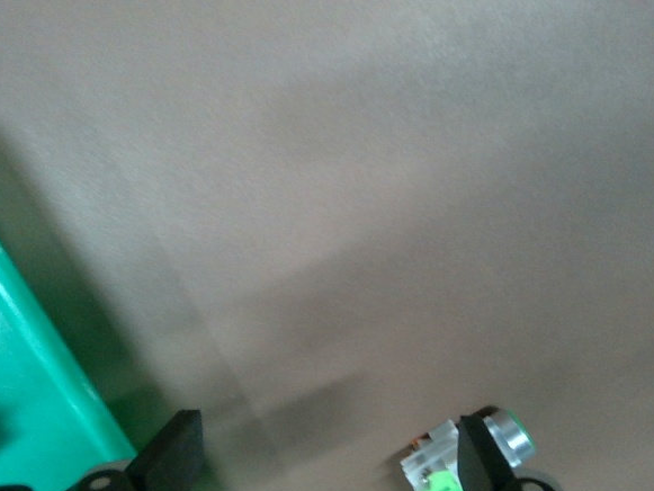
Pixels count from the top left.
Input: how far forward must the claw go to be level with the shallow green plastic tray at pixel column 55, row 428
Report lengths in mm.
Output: 31
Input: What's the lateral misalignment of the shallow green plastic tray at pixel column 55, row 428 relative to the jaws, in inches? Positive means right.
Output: -5.0
